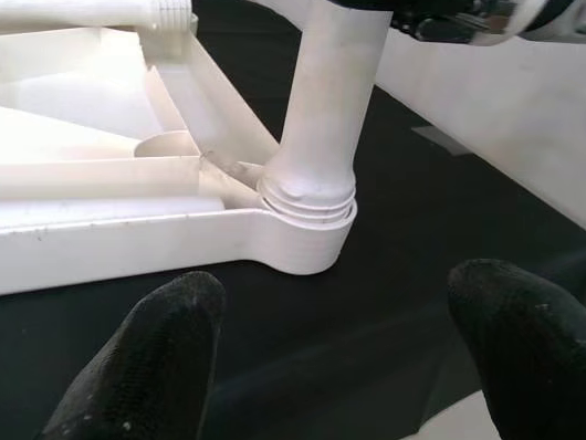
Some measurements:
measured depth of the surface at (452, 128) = 51.2 cm.
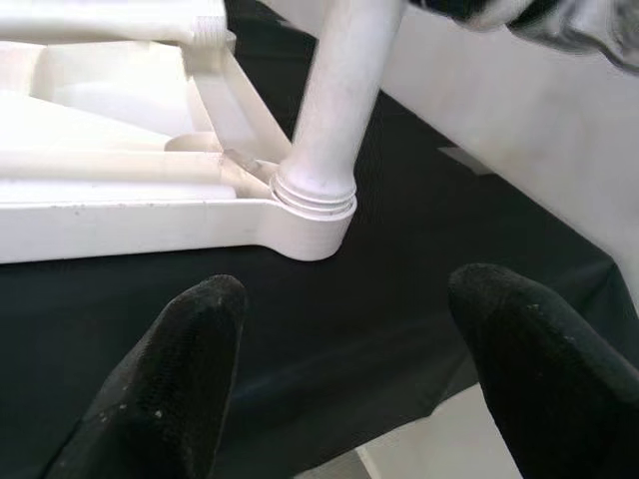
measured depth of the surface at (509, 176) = 46.6 cm.
